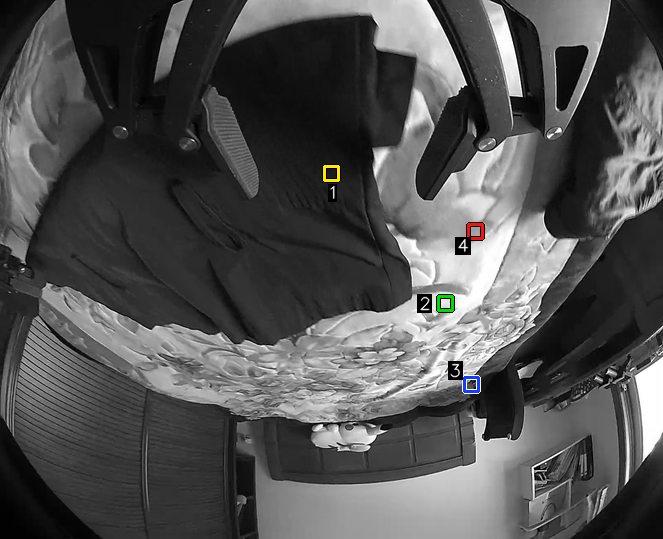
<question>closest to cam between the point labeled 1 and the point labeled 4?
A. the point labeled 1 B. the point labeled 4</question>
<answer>A.</answer>
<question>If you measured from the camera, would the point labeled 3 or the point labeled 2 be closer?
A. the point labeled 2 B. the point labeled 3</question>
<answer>A.</answer>
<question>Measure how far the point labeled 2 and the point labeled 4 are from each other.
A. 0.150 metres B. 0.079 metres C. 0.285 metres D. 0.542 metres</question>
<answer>A.</answer>
